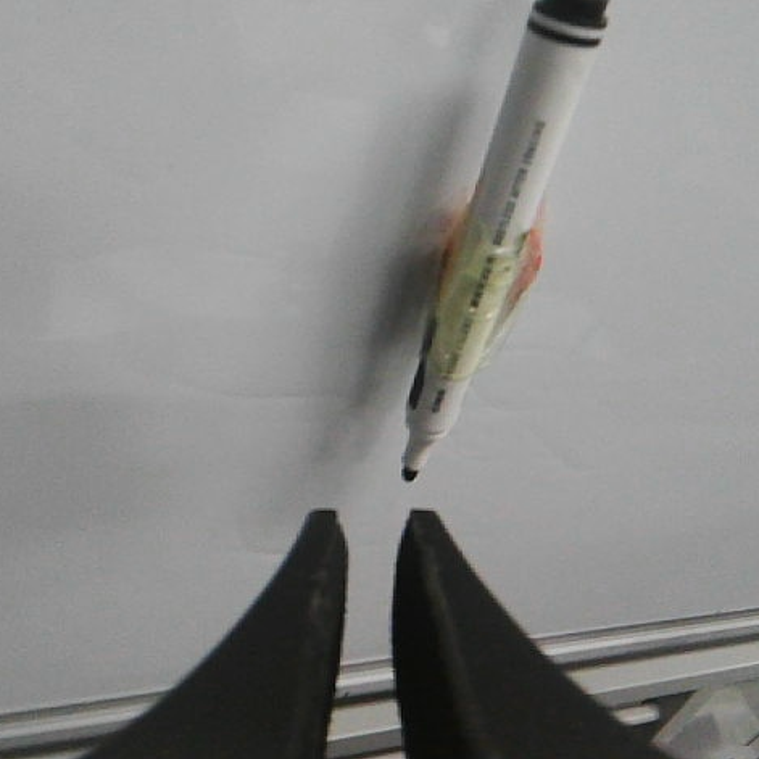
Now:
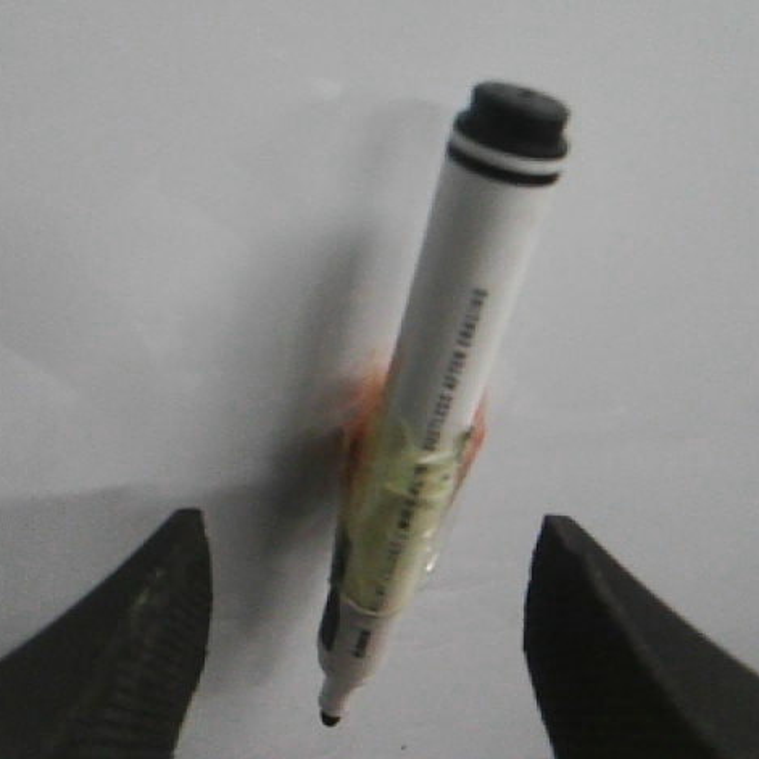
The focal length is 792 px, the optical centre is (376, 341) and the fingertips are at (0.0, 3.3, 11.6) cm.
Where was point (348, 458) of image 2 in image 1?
[441, 264]
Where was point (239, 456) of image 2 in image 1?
[361, 266]
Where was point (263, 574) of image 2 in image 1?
[371, 361]
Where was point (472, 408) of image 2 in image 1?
[530, 216]
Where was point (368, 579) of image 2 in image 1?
[447, 348]
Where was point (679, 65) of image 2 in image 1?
out of view
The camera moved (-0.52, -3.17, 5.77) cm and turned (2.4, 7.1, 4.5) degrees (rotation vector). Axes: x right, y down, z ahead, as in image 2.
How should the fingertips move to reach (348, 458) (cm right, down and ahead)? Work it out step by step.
Match in image 1: (441, 264)
Lens distortion: small
Corrected for the turn = (441, 264) rotated by (-2.4, -7.1, -4.5) degrees = (338, 297)
Shift in y = 297 - 458 = -161 px
Pixels from centre = 297 - 341 = -44 px
Depth = (focal length * move down - pixels from centre * move ahead) / shift = (792 * (-3.17) - (-44) * 5.77) / (-161) = (-2510.64 - (-253.88)) / (-161) = -2256.76 / (-161) = 14.0 cm
Right of the camera = (x - centre x) * depth / focal length = (348 - 376) * 14.0 / 792 = -0.5 cm
Down from the camera = (y - centre y) * depth / focal length = (458 - 341) * 14.0 / 792 = 2.1 cm
Offset = (right, down, depth) - fingertips = (-0.5, 2.1, 14.0) - (0.0, 3.3, 11.6) = (-0.5, -1.2, 2.4) cm
Would the fingertips close on that exact spot? no
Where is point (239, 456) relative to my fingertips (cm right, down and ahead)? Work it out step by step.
Match in image 1: (361, 266)
Lens distortion: small
Corrected for the turn = (361, 266) rotated by (-2.4, -7.1, -4.5) degrees = (258, 304)
Shift in y = 304 - 456 = -152 px
Pixels from centre = 304 - 341 = -37 px
Depth = (focal length * move down - pixels from centre * move ahead) / shift = (792 * (-3.17) - (-37) * 5.77) / (-152) = (-2510.64 - (-213.49)) / (-152) = -2297.15 / (-152) = 15.1 cm
Right of the camera = (x - centre x) * depth / focal length = (239 - 376) * 15.1 / 792 = -2.6 cm
Down from the camera = (y - centre y) * depth / focal length = (456 - 341) * 15.1 / 792 = 2.2 cm
Offset = (right, down, depth) - fingertips = (-2.6, 2.2, 15.1) - (0.0, 3.3, 11.6) = (-2.6, -1.1, 3.5) cm
Would the fingertips close on that exact spot? no
